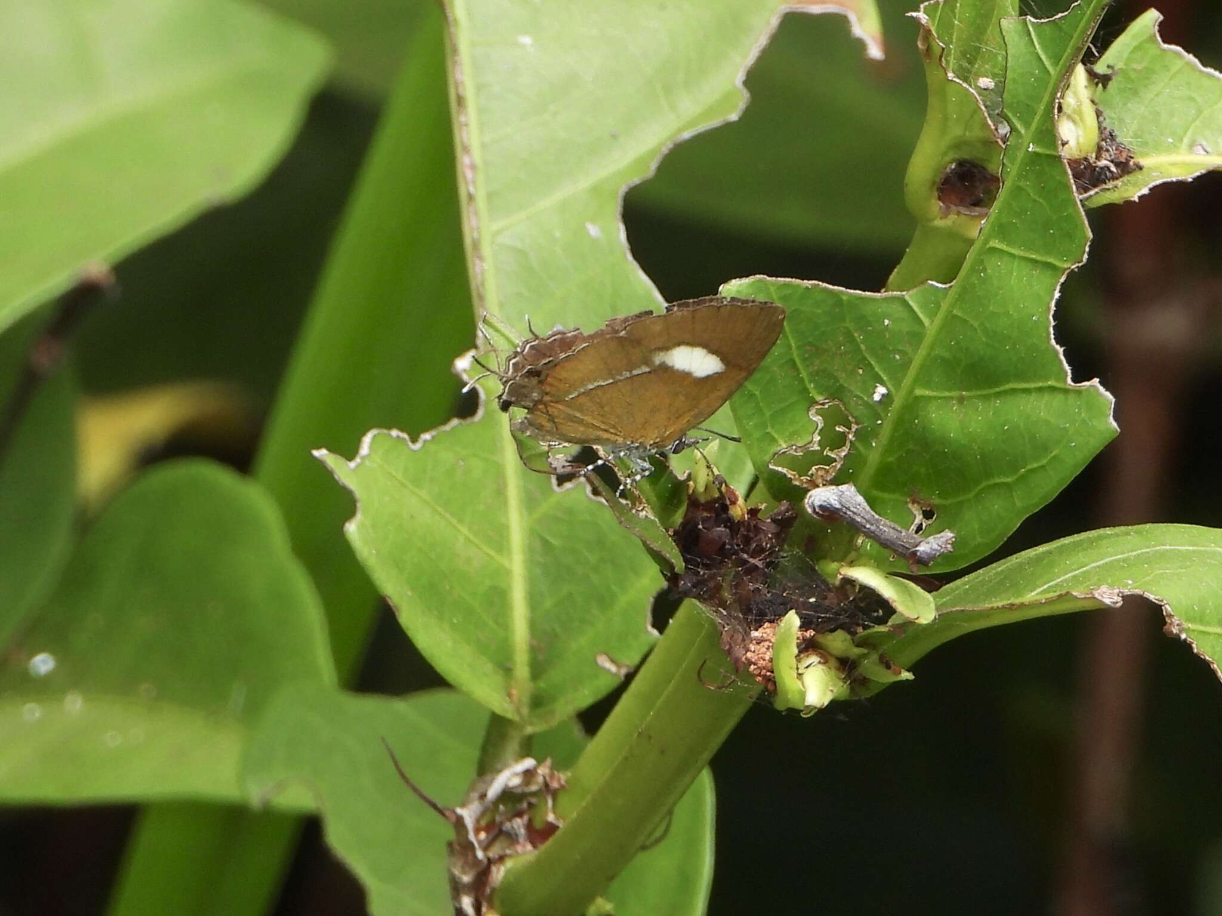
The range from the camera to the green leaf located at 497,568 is 14.3 centimetres.
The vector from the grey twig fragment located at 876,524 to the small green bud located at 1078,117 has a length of 2.7 centimetres.
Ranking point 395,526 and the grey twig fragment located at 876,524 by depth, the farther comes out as point 395,526.
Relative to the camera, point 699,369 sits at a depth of 11.7 centimetres.
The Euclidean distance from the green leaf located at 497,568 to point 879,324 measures 3.9 centimetres.
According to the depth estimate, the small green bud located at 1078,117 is 11.5 centimetres from the camera.
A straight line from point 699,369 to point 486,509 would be 3.2 centimetres long.
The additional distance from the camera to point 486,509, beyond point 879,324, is 2.8 centimetres.
